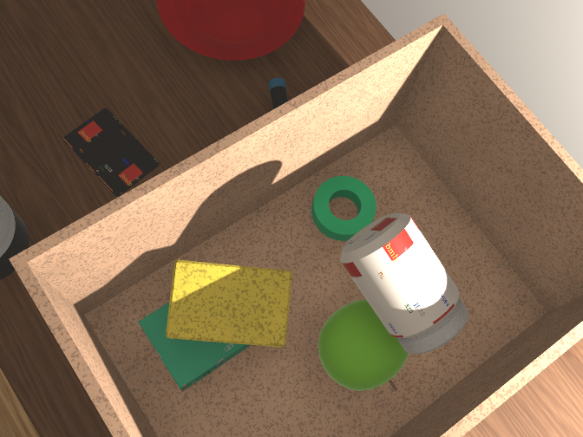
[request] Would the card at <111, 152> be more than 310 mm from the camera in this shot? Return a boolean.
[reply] True
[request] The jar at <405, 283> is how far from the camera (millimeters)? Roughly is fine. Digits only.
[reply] 461
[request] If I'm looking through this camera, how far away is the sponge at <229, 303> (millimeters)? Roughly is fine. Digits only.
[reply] 519
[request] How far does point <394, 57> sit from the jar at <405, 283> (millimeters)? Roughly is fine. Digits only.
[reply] 183
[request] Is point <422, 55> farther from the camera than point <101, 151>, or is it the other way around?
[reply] point <101, 151>
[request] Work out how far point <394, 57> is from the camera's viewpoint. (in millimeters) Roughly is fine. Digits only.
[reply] 507
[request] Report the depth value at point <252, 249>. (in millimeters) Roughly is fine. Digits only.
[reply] 606
